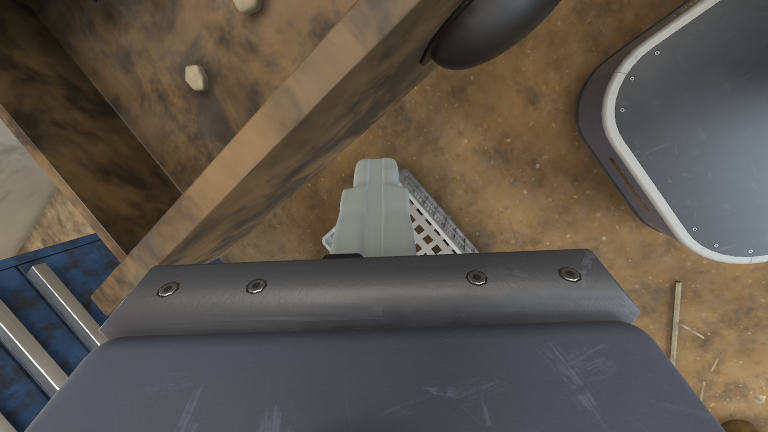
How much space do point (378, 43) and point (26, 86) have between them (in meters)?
0.308

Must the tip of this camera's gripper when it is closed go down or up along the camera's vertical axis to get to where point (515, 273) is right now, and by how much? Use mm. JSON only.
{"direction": "down", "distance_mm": 34}

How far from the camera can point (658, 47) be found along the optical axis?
1.792 ft

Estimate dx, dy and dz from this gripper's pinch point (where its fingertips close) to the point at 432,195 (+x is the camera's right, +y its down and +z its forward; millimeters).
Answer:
(153, -43, 812)

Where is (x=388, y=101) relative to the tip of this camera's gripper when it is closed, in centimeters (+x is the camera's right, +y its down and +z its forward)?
(0.6, -5.9, 5.8)

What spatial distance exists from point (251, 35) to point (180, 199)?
0.494ft

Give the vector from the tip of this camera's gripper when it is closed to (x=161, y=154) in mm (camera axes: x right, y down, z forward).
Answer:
(-208, -38, 138)

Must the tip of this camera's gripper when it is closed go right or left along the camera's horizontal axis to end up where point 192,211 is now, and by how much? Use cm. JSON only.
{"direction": "left", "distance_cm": 10.2}

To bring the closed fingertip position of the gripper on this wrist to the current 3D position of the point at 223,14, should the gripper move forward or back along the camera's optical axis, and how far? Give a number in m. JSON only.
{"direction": "forward", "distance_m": 0.085}

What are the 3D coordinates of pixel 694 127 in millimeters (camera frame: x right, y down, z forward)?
(554, -158, 563)

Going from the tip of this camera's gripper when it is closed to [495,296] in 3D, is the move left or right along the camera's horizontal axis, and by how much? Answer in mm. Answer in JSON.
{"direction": "right", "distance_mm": 27}

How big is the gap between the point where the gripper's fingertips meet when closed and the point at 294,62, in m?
0.142

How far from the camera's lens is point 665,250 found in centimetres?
84.9

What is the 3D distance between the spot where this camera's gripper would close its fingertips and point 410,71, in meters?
0.075

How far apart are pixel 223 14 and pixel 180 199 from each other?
0.167 meters

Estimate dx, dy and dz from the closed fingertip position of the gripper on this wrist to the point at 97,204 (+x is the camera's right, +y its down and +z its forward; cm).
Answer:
(-21.5, 1.2, 7.8)

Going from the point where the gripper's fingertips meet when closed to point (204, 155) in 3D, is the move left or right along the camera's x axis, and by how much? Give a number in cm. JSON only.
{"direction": "left", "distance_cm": 16.0}

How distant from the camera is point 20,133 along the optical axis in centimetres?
22.9

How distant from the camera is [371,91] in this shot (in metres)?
0.174

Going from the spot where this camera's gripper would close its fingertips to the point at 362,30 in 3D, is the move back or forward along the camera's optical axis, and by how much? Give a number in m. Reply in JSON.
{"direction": "back", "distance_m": 0.037}
